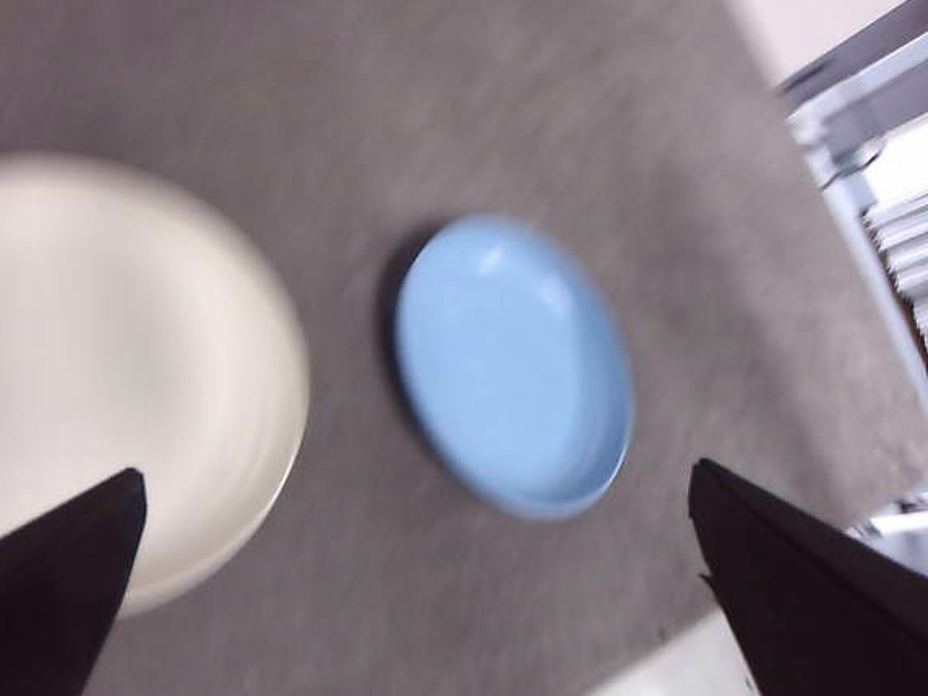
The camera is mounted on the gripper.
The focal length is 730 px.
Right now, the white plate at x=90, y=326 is 275 millimeters from the gripper tips.
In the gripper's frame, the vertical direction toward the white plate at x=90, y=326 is down.
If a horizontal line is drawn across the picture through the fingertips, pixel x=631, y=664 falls below it.
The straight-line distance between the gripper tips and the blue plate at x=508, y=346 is 387 millimeters.
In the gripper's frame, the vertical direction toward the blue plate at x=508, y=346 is down.
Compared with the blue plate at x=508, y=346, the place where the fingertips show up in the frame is lower.
